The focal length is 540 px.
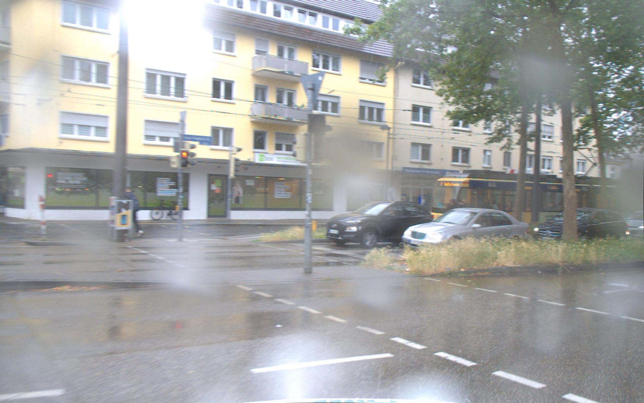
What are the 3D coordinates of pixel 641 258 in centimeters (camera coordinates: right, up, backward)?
(897, -162, -1546)

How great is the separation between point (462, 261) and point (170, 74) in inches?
924

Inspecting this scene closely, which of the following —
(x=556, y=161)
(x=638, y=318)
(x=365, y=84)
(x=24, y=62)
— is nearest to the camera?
(x=638, y=318)

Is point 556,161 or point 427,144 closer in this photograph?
point 427,144

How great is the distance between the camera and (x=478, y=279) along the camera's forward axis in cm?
1260

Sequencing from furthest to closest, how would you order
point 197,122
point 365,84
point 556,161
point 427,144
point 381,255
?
point 556,161 → point 427,144 → point 365,84 → point 197,122 → point 381,255

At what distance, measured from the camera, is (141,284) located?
913 cm

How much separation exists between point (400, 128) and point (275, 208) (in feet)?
38.9

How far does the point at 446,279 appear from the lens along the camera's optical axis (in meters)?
12.3

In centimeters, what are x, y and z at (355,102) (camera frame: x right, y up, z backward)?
(201, 645, -3833)

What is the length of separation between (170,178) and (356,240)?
2240cm

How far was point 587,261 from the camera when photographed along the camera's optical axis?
14306mm

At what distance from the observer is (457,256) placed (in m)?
12.6

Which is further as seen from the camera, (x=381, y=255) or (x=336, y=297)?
(x=381, y=255)

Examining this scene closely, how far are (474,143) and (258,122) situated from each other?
65.4 ft

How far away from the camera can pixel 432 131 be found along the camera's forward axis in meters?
42.5

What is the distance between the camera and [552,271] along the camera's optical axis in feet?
44.4

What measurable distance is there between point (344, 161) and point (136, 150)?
14216 millimetres

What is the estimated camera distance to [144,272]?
1073 centimetres

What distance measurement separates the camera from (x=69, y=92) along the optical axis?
1109 inches

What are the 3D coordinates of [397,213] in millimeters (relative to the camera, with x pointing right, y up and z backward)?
(2451, -505, -18843)

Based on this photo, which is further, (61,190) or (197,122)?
(197,122)

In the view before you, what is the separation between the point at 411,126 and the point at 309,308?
34798 mm
